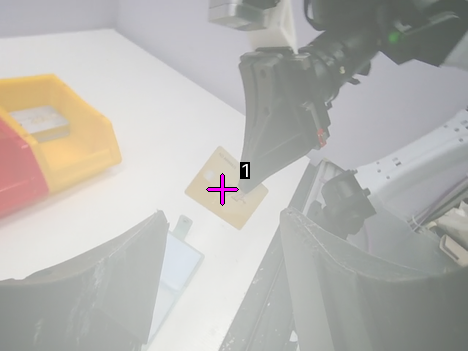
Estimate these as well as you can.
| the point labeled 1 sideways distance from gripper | Left 0.6 centimetres |
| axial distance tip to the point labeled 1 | 8.8 centimetres |
